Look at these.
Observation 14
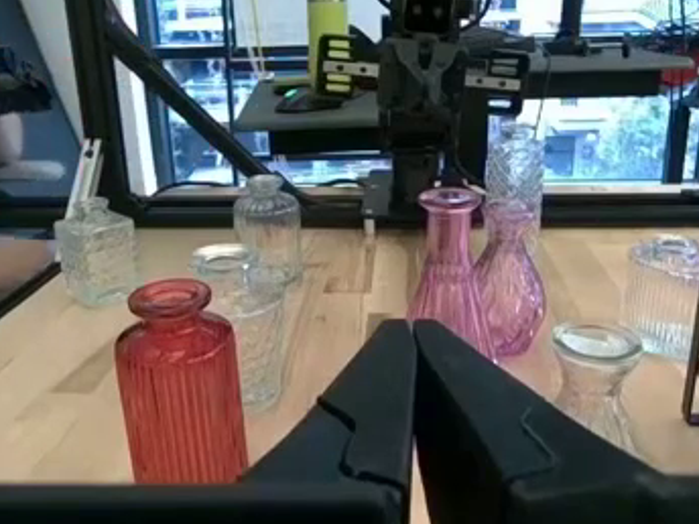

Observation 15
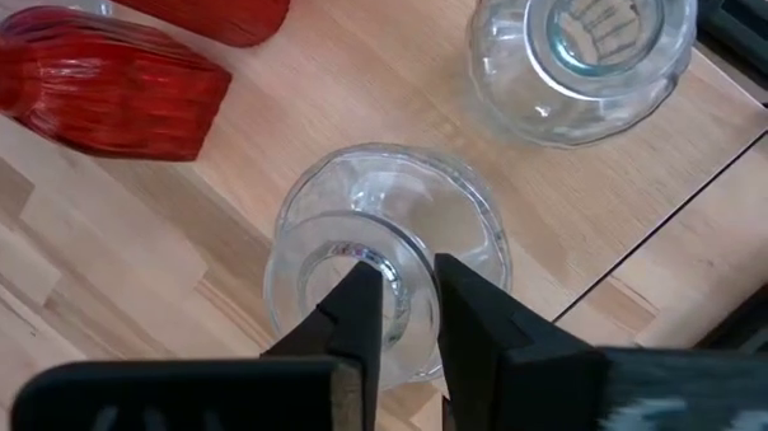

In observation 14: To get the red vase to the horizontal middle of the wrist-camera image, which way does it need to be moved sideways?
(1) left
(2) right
(2)
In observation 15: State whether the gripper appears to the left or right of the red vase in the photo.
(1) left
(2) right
(2)
